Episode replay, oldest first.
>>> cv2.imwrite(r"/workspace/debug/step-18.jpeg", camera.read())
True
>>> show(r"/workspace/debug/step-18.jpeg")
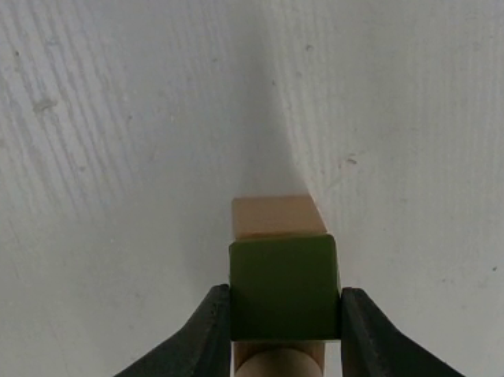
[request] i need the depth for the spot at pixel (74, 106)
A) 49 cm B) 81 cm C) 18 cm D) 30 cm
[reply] C
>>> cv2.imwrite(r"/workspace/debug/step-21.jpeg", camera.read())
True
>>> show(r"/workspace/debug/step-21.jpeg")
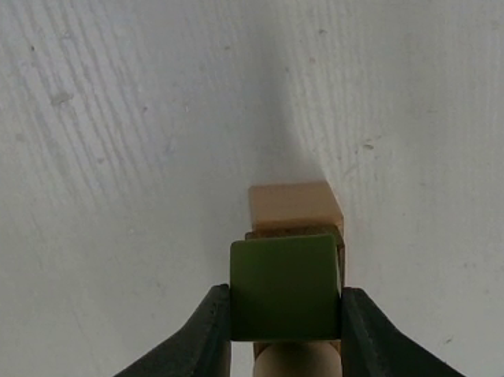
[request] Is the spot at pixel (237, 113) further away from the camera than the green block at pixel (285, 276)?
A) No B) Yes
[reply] B
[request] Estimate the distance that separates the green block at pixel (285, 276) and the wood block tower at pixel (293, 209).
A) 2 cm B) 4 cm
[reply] B
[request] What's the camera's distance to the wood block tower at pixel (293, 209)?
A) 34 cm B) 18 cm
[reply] B
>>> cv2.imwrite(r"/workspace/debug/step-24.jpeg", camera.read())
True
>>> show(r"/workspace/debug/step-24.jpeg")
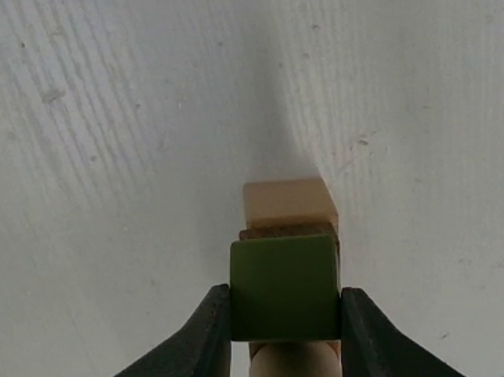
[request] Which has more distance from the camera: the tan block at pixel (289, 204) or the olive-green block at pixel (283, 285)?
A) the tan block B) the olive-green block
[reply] A
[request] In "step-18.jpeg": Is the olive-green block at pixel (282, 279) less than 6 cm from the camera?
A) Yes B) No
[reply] B
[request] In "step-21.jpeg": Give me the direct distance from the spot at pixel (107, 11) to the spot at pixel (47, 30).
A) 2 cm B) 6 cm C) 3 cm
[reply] A
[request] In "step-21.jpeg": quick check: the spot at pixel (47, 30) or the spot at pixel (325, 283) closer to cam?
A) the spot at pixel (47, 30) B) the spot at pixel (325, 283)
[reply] B
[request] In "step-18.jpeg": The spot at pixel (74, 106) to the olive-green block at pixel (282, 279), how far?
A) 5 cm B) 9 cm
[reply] B
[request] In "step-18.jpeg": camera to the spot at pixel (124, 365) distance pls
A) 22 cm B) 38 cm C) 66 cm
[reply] A
